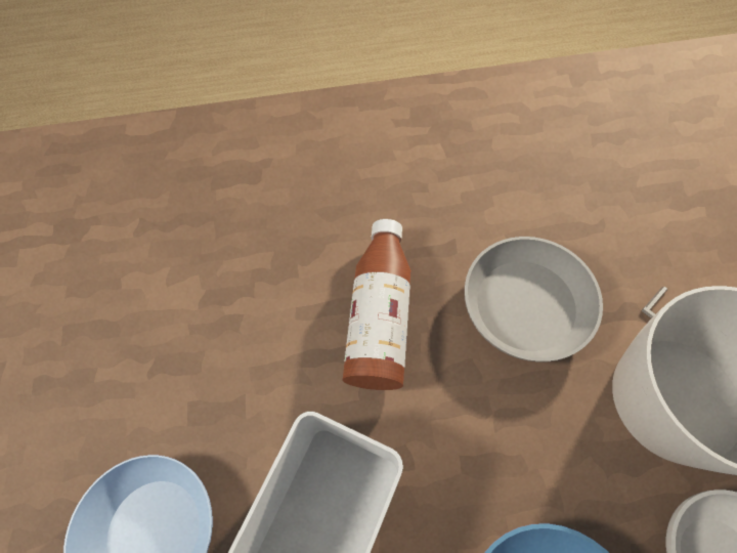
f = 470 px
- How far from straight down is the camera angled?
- approximately 26 deg
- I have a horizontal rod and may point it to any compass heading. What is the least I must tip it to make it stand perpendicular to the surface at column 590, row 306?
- approximately 29 deg
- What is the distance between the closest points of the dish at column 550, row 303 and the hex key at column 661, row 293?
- approximately 5.3 cm
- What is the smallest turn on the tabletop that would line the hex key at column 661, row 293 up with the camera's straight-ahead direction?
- approximately 50 deg
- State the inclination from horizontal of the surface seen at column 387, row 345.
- approximately 24 deg
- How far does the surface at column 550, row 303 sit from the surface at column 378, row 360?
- approximately 18.3 cm
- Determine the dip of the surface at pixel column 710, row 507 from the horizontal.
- approximately 43 deg
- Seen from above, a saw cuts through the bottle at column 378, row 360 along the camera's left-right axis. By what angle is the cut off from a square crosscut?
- approximately 10 deg
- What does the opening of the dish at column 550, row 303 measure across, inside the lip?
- approximately 11.8 cm
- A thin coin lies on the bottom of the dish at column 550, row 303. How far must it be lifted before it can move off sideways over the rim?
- approximately 2.3 cm
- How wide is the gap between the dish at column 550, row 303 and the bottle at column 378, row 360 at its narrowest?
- approximately 5.1 cm
